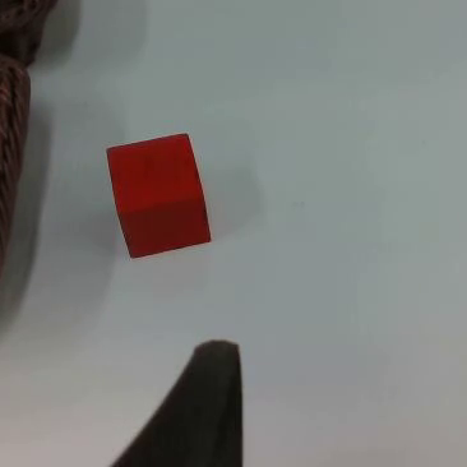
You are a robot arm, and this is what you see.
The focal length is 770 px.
**Question:** What would you say the width of the red cube is? Reply in plain English.
**Answer:** Close to 4.8 cm.

